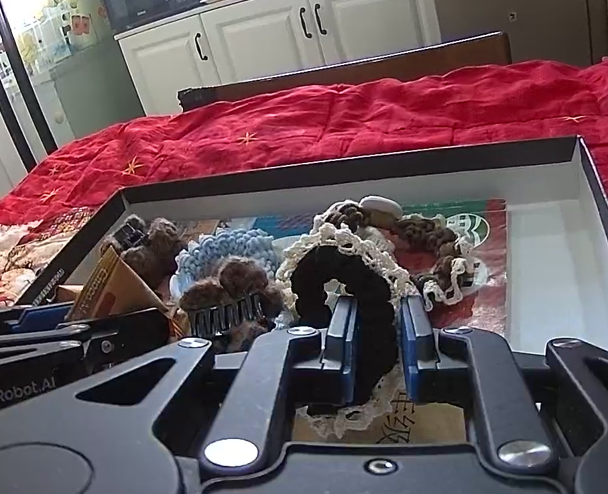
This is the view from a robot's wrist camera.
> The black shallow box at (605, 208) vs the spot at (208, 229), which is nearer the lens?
It's the black shallow box at (605, 208).
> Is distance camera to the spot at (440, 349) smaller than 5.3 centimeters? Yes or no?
No
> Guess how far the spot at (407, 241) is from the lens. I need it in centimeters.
24.8 centimeters or so.
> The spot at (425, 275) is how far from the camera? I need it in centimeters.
Roughly 22.3 centimeters from the viewpoint.
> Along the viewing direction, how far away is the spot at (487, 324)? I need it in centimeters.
I'd say 20.3 centimeters.
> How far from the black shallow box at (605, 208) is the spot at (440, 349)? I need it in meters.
Around 0.139 meters.
